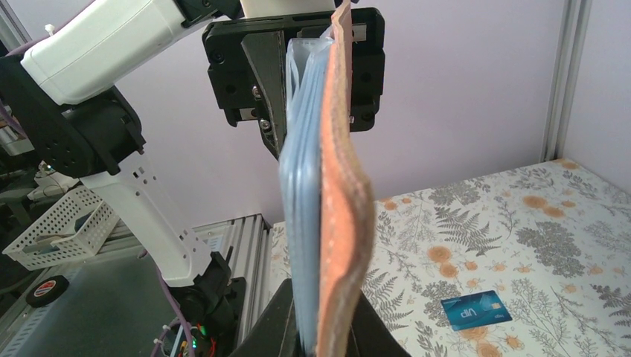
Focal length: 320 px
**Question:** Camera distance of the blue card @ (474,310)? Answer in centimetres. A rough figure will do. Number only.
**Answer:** 48

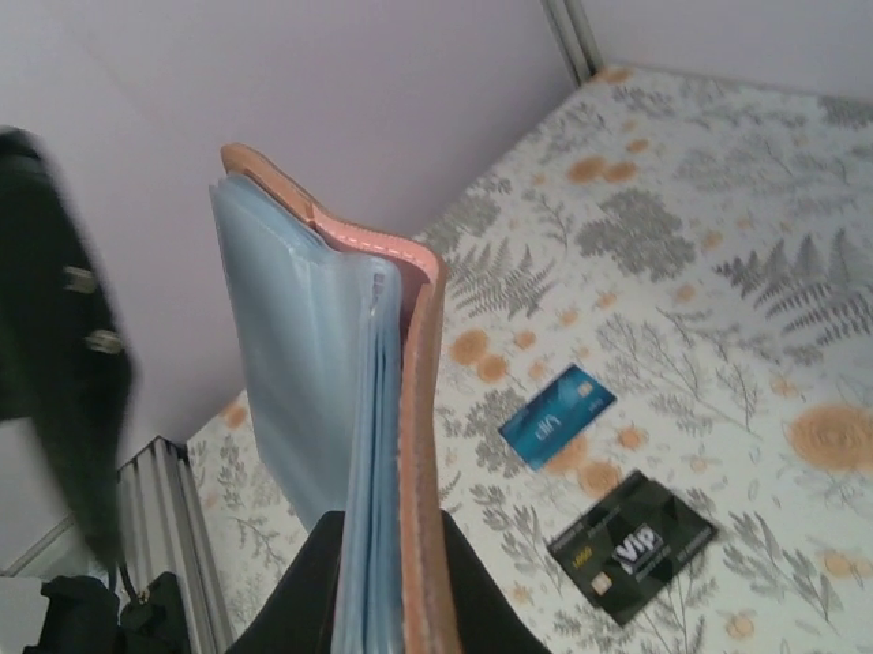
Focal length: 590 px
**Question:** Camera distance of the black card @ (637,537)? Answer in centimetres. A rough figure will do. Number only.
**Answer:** 38

